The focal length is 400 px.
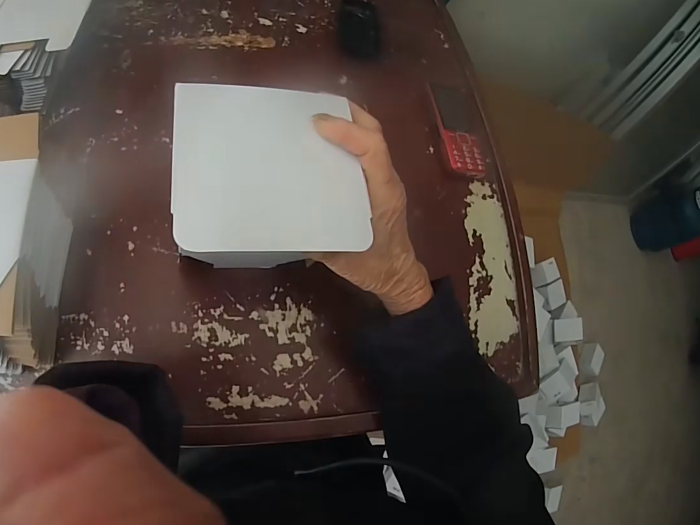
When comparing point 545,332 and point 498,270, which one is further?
point 545,332

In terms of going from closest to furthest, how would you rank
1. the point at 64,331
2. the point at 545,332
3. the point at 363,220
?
1. the point at 363,220
2. the point at 64,331
3. the point at 545,332

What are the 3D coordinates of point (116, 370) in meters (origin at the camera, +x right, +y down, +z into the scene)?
(-0.107, 0.051, 0.156)

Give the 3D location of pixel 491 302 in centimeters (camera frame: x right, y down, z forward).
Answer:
(16.9, 4.4, 44.4)

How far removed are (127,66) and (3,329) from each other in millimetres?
321

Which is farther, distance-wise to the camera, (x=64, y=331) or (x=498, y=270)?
(x=498, y=270)

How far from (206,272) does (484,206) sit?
13.37 inches

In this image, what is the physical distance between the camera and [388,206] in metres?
0.25

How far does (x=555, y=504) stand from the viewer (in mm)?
1246

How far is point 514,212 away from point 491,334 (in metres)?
0.16

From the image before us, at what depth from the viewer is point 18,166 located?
0.650 feet

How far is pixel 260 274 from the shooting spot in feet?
1.15

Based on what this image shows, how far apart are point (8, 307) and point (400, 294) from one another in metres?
0.27

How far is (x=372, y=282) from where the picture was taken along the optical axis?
0.28 m

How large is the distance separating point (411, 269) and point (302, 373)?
5.53 inches

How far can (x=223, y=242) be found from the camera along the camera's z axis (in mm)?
193

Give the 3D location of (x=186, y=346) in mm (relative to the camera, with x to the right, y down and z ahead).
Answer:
(-138, 73, 312)

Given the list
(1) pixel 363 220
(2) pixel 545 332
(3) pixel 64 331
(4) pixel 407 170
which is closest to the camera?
(1) pixel 363 220

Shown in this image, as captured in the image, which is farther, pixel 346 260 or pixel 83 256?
pixel 83 256

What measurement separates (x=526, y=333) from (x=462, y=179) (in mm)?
199

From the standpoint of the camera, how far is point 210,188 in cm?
19.5

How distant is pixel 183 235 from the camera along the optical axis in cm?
18.4

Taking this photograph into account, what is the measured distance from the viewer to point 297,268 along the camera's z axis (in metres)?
0.36
